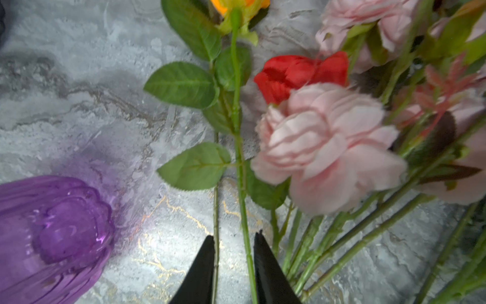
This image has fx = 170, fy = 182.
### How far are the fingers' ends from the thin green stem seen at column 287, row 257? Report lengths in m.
0.098

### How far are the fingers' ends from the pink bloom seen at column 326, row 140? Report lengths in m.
0.071

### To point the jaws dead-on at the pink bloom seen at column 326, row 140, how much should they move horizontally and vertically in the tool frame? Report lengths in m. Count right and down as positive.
(0.044, -0.054)

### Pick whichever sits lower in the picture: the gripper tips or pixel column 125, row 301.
pixel column 125, row 301

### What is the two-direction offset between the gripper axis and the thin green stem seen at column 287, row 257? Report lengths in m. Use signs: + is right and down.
(0.050, 0.073)

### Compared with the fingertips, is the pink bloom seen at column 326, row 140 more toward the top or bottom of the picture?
top

